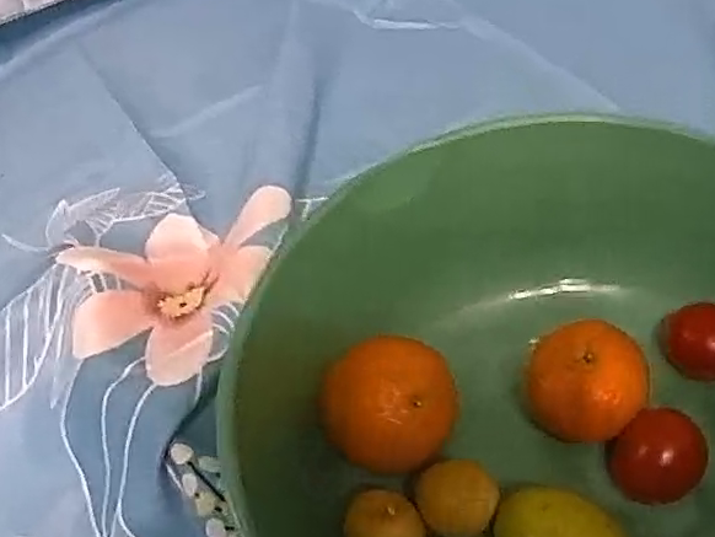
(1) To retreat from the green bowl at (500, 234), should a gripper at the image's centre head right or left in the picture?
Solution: Left.
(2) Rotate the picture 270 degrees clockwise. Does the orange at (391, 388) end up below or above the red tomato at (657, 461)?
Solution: Below.
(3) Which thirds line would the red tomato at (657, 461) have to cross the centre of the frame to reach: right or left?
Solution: Left.
